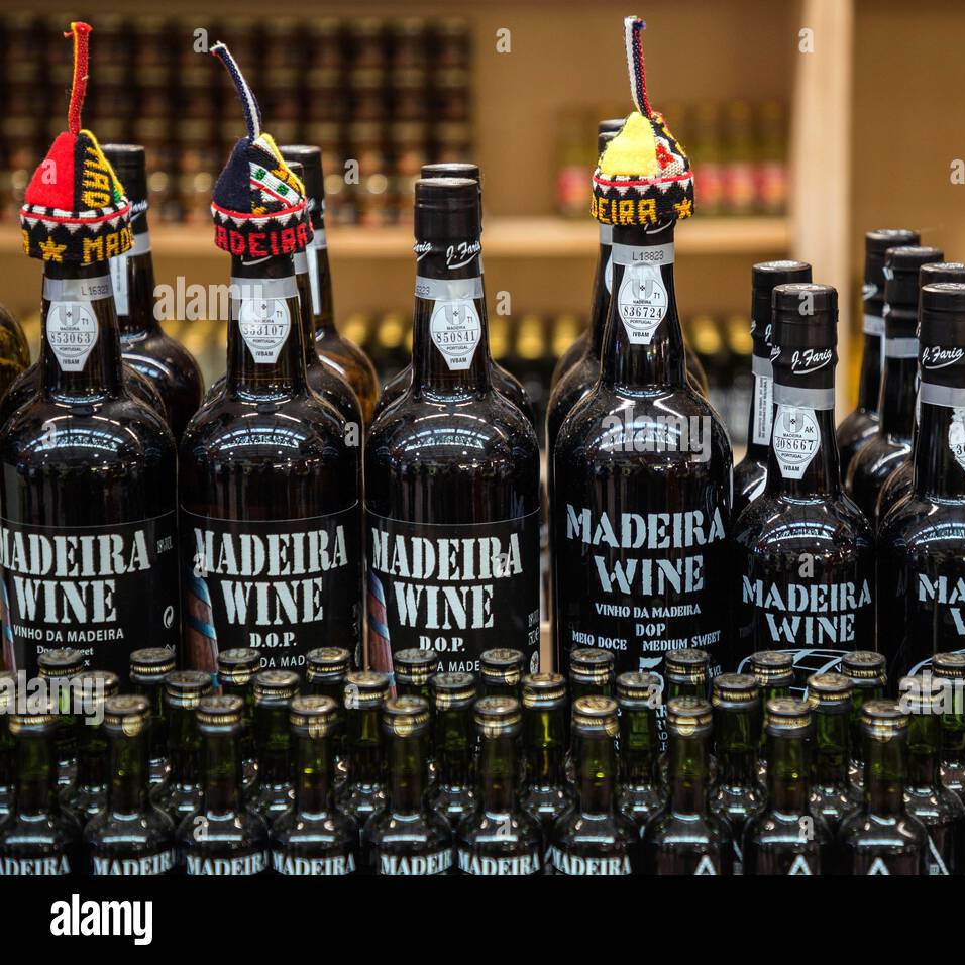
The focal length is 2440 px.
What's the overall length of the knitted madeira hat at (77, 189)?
10.1 centimetres
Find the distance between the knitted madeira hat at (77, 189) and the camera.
101.5 centimetres
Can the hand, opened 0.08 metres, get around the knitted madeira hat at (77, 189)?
yes
